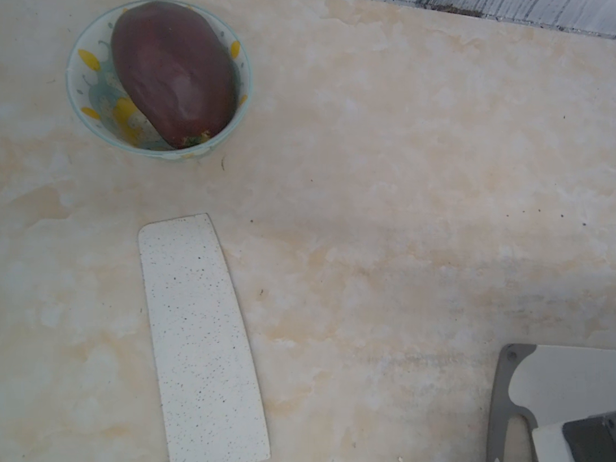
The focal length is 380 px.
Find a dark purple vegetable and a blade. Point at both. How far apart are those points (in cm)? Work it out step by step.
Dark purple vegetable: pixel (171, 57), depth ≈ 23.9 cm
Blade: pixel (213, 410), depth ≈ 26.1 cm
Offset in the image plane ≈ 21.7 cm
Depth offset = 26.1 - 23.9 = 2.2 cm
Straight-line distance = √(offset in the image plane² + depth offset²) = √(21.7² + 2.2²) = 21.8 cm
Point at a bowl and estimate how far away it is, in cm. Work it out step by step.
Location: (103, 107)
Edge pixels: (69, 56), (249, 99)
Size in the image = √((249 - 69)² + (99 - 56)²) = 185 px
Physical size ≈ 12.0 cm
Depth = focal length · physical size / size in the image = 380 · 12.0 / 185 = 24.6 cm
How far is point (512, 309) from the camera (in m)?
0.317
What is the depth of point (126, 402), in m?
0.254
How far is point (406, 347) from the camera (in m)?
0.295
